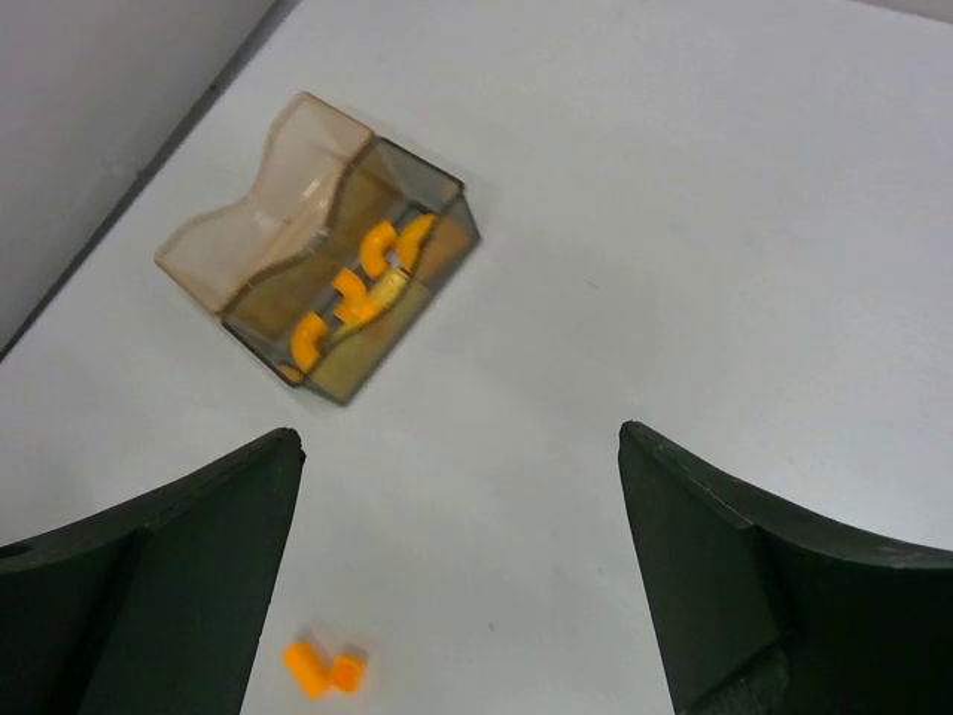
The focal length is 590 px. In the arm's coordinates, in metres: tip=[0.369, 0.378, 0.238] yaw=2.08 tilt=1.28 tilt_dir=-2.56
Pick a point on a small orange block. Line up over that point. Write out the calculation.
Small orange block: at (303, 662)
Spot straight below the gripper: (561, 531)
Offset right in the picture: about -0.151 m
Offset up in the picture: about -0.068 m
Picture right, in the arm's axes = (cos(yaw), sin(yaw)) = (cos(2.08), sin(2.08)) = (-0.487, 0.873)
Picture up, in the arm's axes = (-sin(yaw), cos(yaw)) = (-0.873, -0.487)
Move = offset right * picture right + offset up * picture up = -0.151 * (-0.487, 0.873) + (-0.068) * (-0.873, -0.487) = (0.133, -0.099) m
New position = tip + move = (0.369, 0.378) + (0.133, -0.099) = (0.502, 0.279) m
Distance to move = sqrt(0.133^2 + (-0.099)^2) = 0.166 m
Lined up before the move (within 0.02 m)? 0.166 >= 0.02, so no
